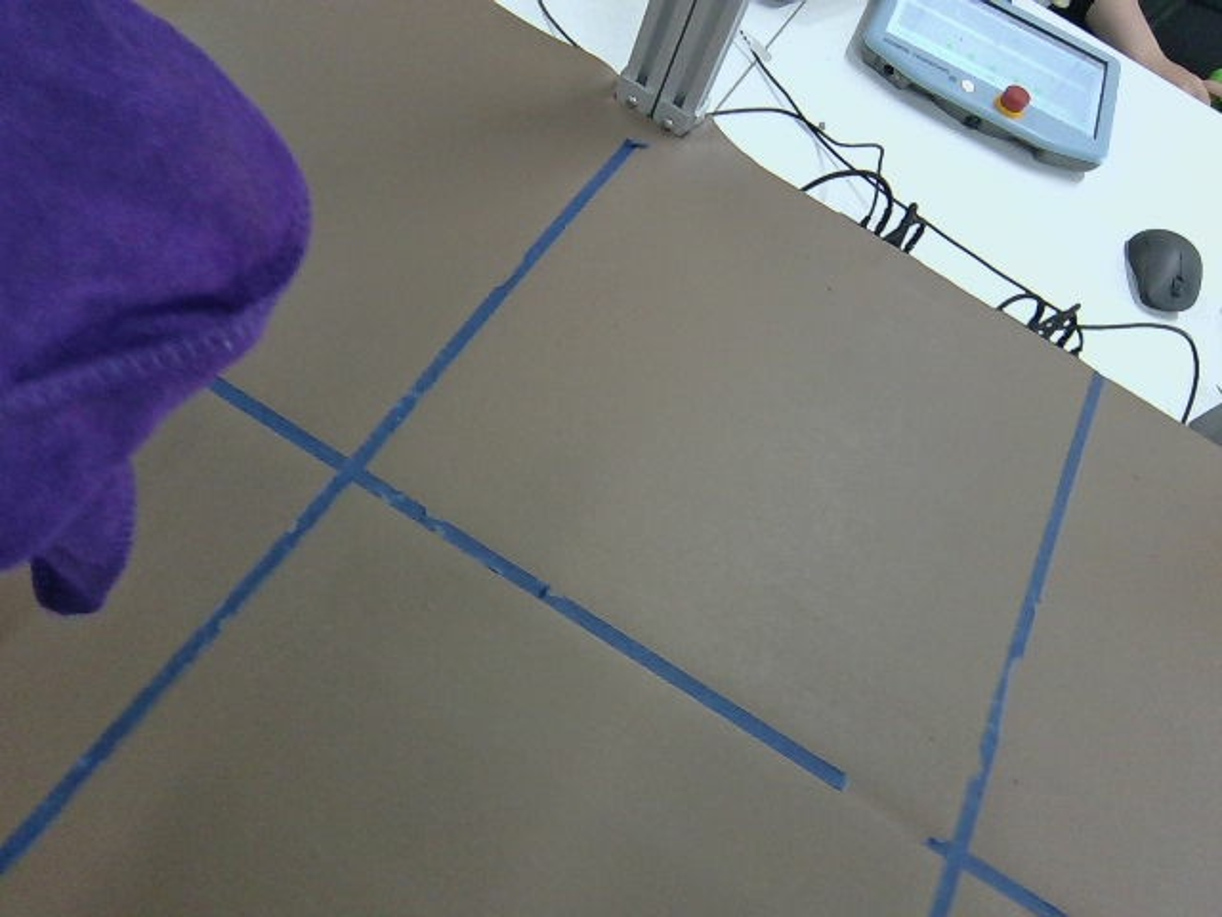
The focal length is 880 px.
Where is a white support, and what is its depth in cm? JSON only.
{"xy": [684, 37], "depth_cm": 61.9}
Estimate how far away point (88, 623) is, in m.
0.42
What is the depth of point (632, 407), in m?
0.56
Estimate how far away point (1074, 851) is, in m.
0.50
